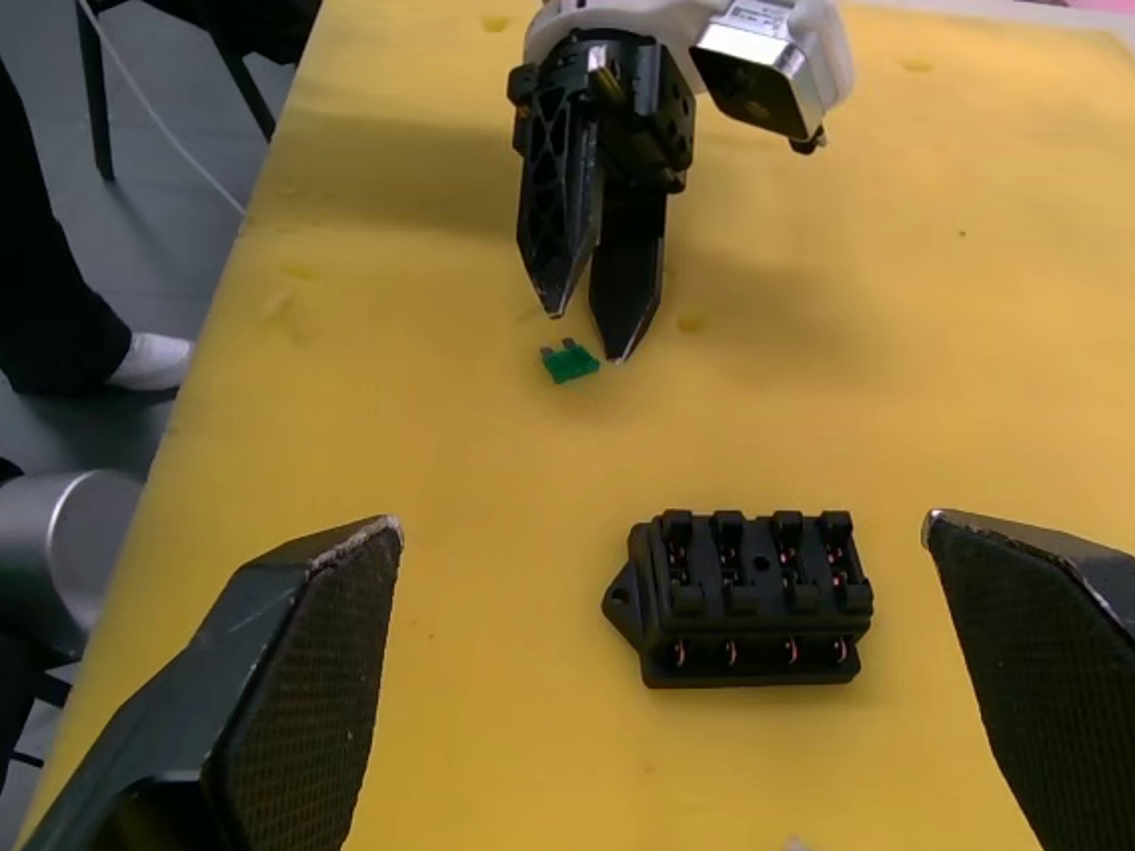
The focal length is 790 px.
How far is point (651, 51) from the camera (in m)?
0.267
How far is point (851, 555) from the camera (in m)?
0.231
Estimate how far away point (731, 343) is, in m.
0.312
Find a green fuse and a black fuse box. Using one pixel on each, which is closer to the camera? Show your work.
Green fuse: pixel (571, 361), depth ≈ 29.1 cm
Black fuse box: pixel (723, 599), depth ≈ 21.8 cm
Compare the depths: 21.8 < 29.1
Closer: black fuse box
